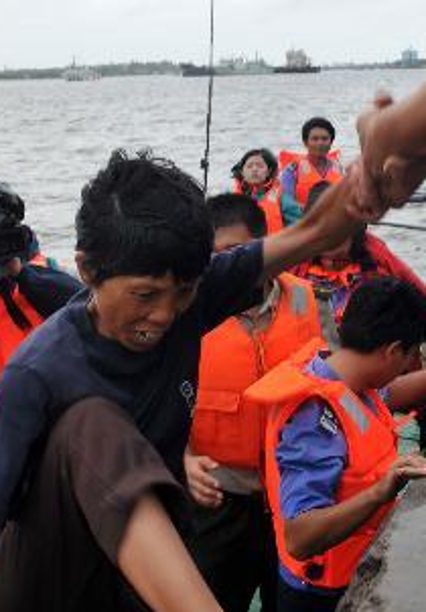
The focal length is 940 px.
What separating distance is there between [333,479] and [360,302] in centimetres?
56

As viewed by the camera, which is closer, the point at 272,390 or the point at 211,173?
the point at 272,390

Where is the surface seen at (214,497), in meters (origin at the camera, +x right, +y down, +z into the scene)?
(0.01, 0.62, 3.06)

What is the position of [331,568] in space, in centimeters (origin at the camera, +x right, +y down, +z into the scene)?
(37, 82, 293)

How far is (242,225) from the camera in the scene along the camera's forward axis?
405 cm

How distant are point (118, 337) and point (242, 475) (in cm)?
151

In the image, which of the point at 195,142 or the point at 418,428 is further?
the point at 195,142

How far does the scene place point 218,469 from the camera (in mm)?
3417

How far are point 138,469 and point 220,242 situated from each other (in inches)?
93.2

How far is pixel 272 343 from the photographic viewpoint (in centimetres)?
358

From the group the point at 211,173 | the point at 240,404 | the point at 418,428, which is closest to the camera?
the point at 240,404

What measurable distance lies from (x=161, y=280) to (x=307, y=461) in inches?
40.6

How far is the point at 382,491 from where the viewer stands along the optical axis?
2.63m

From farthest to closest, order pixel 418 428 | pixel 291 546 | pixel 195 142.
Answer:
pixel 195 142
pixel 418 428
pixel 291 546

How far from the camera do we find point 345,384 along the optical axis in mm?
2900

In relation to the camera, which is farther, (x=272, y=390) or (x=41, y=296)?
(x=41, y=296)

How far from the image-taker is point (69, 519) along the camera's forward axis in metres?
1.79

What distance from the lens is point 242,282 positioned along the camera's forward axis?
7.88ft

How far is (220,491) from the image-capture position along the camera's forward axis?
3.18m

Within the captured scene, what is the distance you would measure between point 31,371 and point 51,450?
0.21 m

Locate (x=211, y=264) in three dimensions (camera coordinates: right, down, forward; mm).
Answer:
(-2, -106, 2384)

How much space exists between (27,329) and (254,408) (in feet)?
3.50

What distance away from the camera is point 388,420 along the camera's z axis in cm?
307
